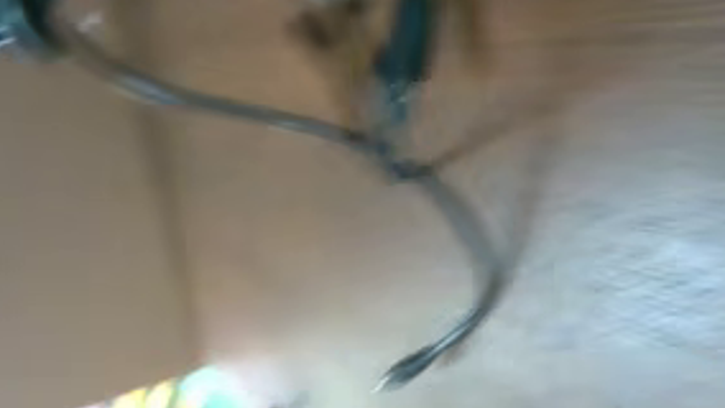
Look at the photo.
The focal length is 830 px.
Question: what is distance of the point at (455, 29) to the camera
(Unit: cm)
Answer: 23.6 centimetres from the camera.

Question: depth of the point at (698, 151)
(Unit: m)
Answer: It's 0.156 metres away.

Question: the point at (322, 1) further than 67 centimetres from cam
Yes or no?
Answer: no

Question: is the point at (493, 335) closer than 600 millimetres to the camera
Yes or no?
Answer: yes

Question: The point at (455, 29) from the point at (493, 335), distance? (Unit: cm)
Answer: Just about 9.8 centimetres.

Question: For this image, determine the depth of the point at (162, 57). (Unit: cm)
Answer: 73.5 centimetres, roughly.

